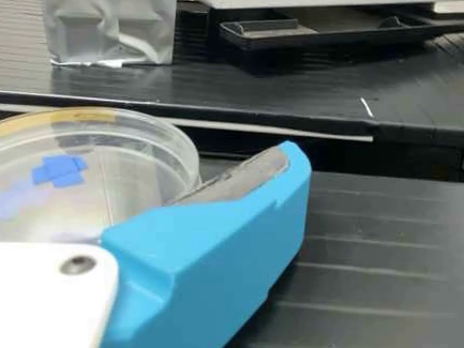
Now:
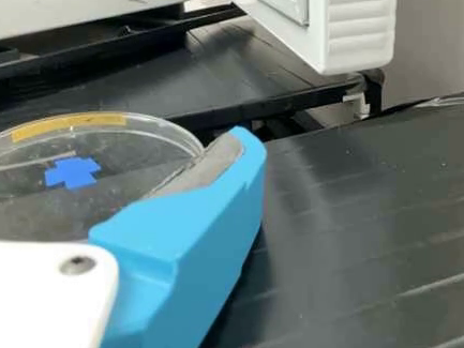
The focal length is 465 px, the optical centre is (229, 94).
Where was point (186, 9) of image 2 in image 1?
[437, 10]
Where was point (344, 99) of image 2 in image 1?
out of view
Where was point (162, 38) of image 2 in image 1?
[427, 37]
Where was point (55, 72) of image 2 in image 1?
[317, 47]
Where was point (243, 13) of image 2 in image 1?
out of view
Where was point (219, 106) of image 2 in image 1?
out of view
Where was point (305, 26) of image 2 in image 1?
out of view
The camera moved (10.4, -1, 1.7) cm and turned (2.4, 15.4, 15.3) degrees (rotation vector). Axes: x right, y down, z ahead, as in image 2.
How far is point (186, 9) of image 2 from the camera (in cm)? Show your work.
In image 1: (437, 10)
Lens distortion: small
With the camera's turn undone = (437, 10) rotated by (-2.4, -15.4, -15.3) degrees = (276, 3)
Shift in x = 276 - 186 = 90 px
Pixels from centre = 276 - 229 = 47 px
Depth = (focal length · move right - pixels from centre · move ahead) / shift = (465 · 10.4 - 47 · 1.7) / 90 = (4836 - 79.9) / 90 = 4756.1 / 90 = 52.8 cm
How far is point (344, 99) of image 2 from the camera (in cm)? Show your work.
In image 1: out of view, so can't triangulate
Estimated depth ≈ 30.8 cm
